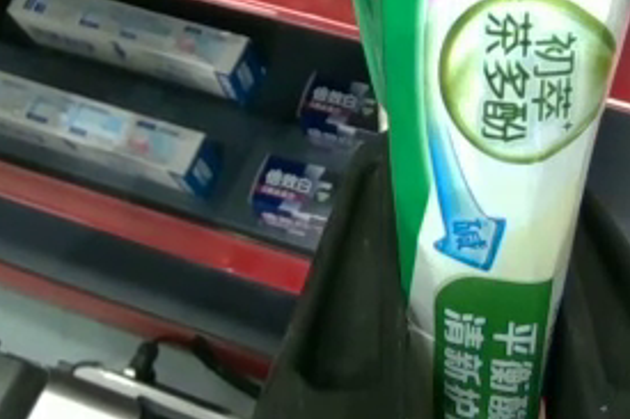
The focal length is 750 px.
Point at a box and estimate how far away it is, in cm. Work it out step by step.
Pixel: (81, 24)
Opposite edges: (13, 3), (261, 75)
Apparent size = √((261 − 13)² + (75 − 3)²) = 258 px
Actual size ≈ 23.3 cm
Distance = focal length × actual size / apparent size = 750 × 23.3 / 258 = 67.7 cm
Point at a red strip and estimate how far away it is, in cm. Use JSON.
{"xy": [163, 232], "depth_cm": 66.6}
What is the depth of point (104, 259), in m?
1.051
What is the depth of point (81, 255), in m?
1.054
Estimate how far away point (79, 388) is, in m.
0.345
